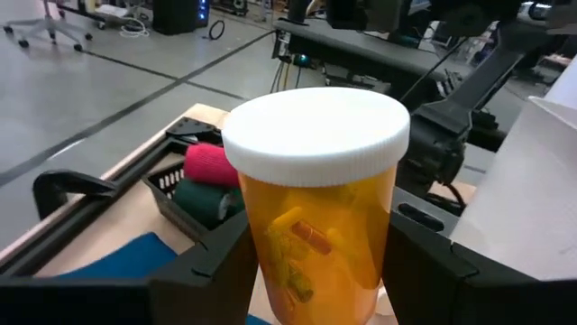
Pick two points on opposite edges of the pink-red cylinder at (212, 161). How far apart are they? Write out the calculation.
Real size ≈ 4.2 cm
Endpoints: (210, 183), (215, 145)
Apparent size = sqrt((215 - 210)^2 + (183 - 145)^2) = 38 px
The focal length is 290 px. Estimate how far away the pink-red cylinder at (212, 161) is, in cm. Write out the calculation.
Distance = focal length * real size / apparent size = 290 * 4.2 / 38 = 32.1 cm
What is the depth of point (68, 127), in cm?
183.7
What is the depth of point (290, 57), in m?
0.880
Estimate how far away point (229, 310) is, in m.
0.068
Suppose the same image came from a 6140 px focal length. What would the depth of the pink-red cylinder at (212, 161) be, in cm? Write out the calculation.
Distance = focal length * real size / apparent size = 6140 * 4.2 / 38 = 678.6 cm
